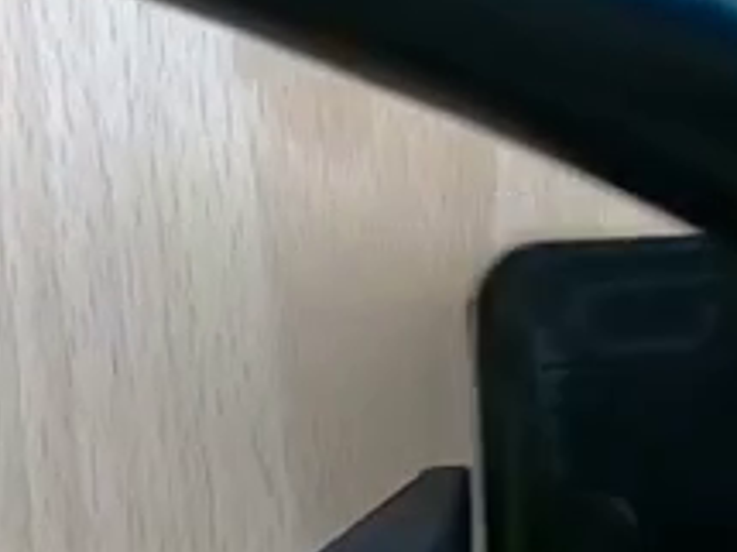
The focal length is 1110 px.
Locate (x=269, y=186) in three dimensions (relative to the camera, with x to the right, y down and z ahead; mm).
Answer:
(-14, -13, 174)

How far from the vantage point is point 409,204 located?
0.573 feet

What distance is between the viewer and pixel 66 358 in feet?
0.562

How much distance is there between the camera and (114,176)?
17.3cm

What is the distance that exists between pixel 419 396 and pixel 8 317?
61mm

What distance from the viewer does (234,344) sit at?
0.172 m

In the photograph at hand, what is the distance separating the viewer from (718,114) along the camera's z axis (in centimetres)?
4.5

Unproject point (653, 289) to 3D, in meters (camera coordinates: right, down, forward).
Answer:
(0.024, 0.001, 0.090)

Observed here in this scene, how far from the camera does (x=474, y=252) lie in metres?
0.175

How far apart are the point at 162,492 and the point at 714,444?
0.103 metres

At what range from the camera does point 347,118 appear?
17.5 cm

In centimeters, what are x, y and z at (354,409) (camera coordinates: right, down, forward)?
(-0.1, 2.1, 17.3)

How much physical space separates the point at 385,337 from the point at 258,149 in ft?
0.113

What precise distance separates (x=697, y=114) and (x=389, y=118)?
0.430ft

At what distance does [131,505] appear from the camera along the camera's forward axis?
171mm

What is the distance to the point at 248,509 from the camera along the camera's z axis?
171mm
